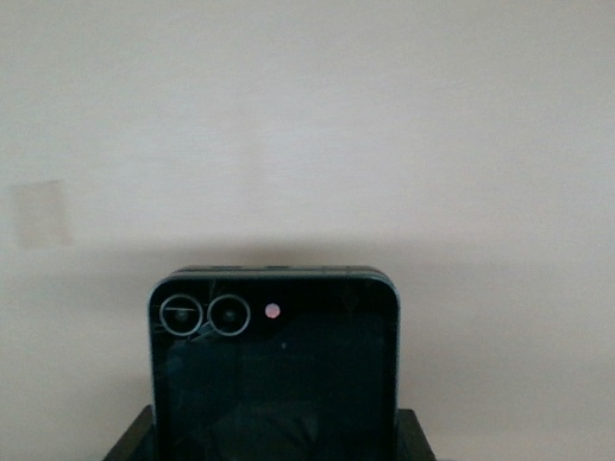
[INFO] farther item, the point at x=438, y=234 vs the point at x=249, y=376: The point at x=438, y=234
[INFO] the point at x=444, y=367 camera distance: 9 in
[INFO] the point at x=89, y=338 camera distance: 8 in
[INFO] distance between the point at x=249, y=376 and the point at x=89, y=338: 5 in
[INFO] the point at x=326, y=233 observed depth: 9 in
